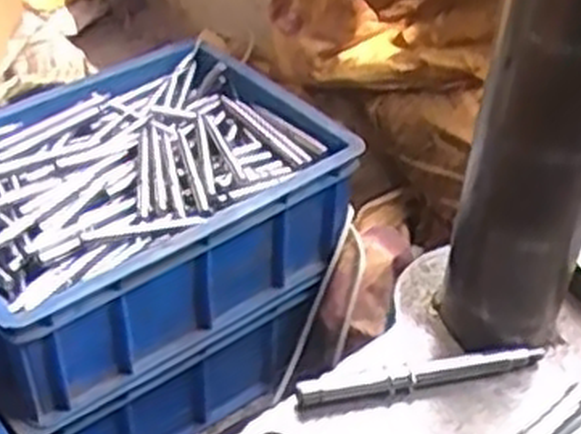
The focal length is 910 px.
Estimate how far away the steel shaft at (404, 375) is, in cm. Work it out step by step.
Opposite edges: (295, 396), (545, 353)
Actual size ≈ 13.3 cm
Apparent size = √((545 − 295)² + (396 − 353)²) = 254 px
Depth = focal length × actual size ÷ apparent size = 910 × 13.3 ÷ 254 = 47.6 cm
